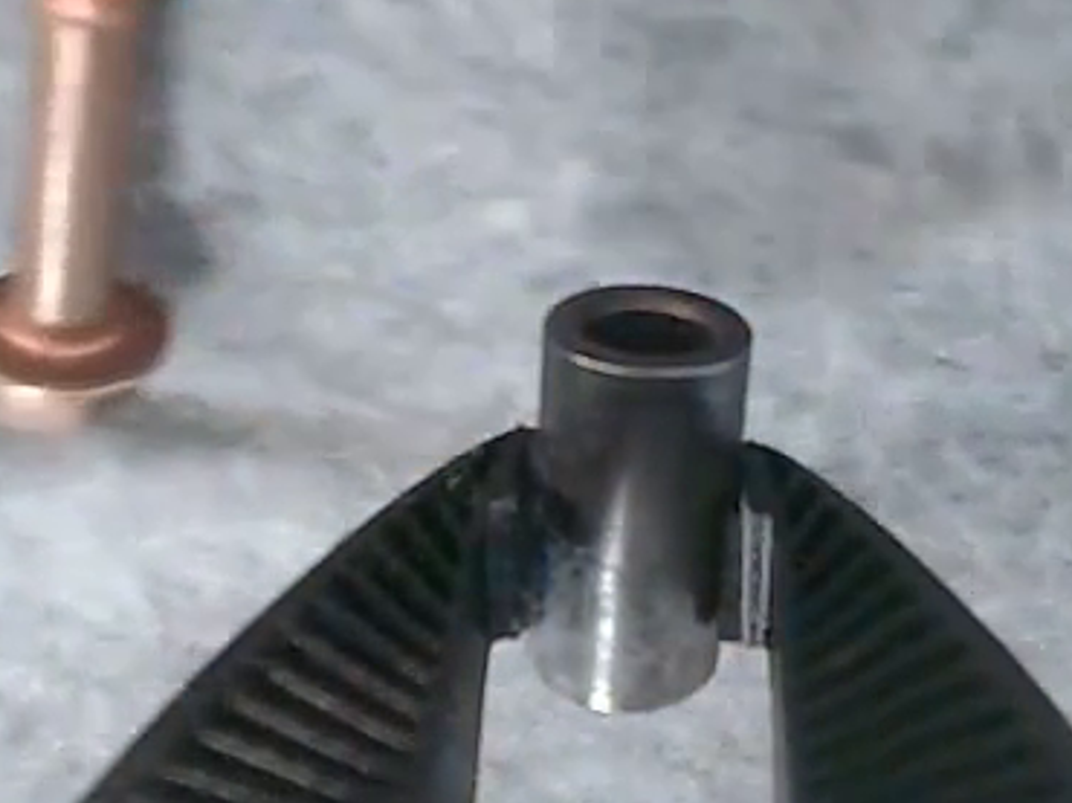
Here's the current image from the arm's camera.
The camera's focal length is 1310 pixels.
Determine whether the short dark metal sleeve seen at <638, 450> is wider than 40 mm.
Nope.
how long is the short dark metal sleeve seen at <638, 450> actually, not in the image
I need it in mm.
37 mm.
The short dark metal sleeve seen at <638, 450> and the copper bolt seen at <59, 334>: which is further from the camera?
The copper bolt.
